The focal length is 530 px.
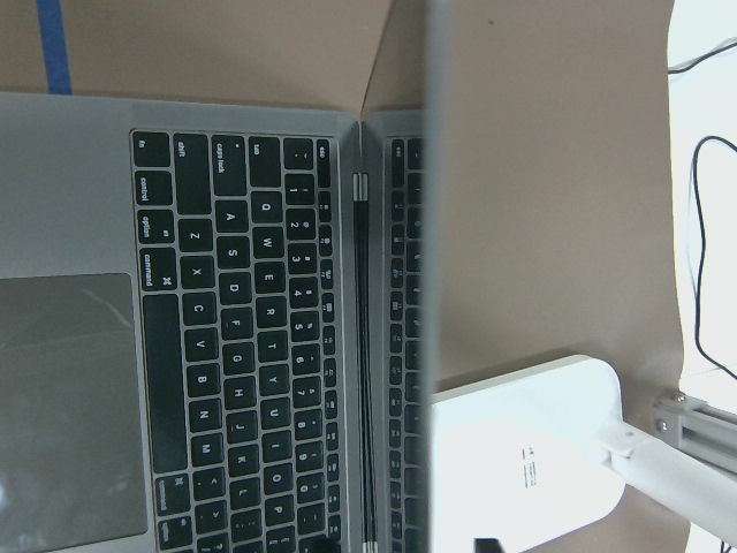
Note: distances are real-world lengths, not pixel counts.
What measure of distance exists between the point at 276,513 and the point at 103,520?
0.090 metres

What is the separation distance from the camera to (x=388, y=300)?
12.44 inches

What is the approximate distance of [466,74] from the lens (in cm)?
33.4

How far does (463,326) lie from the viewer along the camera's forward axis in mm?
346

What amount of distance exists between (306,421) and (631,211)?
27.4cm

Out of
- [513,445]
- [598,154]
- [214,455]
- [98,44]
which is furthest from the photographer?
[598,154]

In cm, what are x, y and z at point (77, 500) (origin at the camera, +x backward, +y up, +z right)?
(-26.8, -11.2, -14.7)

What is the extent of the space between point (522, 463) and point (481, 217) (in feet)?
0.537

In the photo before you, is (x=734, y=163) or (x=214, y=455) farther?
(x=734, y=163)

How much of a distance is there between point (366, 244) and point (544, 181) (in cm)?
13.6

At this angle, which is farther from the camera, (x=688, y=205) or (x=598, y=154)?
(x=688, y=205)

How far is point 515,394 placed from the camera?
13.68 inches

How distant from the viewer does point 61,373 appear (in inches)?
10.32

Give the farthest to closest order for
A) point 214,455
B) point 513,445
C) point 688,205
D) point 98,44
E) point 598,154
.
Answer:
point 688,205, point 598,154, point 513,445, point 214,455, point 98,44

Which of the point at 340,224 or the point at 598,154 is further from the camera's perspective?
the point at 598,154

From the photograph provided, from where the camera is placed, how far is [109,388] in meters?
0.270

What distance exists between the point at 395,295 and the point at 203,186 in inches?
4.81

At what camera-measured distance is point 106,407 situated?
10.63 inches

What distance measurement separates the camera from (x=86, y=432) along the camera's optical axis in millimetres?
268

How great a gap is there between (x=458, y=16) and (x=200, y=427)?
28.6cm

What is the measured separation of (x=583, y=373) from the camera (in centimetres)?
36.7

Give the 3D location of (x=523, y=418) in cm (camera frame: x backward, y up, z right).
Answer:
(-35.0, -9.2, 10.1)

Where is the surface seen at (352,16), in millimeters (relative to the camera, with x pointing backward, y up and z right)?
(-306, 150, -9)
